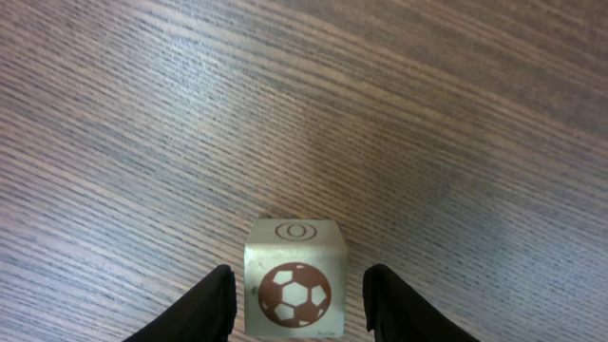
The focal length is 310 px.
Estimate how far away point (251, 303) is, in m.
0.076
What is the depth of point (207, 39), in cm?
10.9
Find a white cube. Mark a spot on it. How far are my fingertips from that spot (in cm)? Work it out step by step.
Where the fingertips would meet: at (301, 281), depth ≈ 9.5 cm
White cube: at (296, 251), depth ≈ 7.5 cm
Forward = object depth - fingertip depth = 7.5 - 9.5 = -2.0 cm
Right of the fingertips ≈ -0.1 cm
Down from the fingertips ≈ -1.4 cm
Straight-line distance = √(forward² + right² + down²) = √((-2.0)² + (-0.1)² + (-1.4)²) = 2.4 cm
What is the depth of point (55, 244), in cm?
11.9
